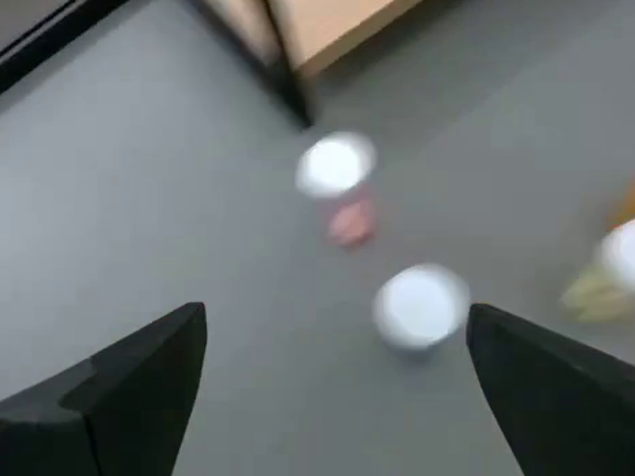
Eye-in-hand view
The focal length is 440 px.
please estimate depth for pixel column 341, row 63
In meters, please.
about 0.283 m
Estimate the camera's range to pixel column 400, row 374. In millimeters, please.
about 204 mm
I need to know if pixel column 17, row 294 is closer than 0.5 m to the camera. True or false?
true
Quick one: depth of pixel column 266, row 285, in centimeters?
about 23.1 cm
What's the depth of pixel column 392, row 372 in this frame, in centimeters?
about 20.5 cm
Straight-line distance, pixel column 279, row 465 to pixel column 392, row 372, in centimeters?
about 6.6 cm
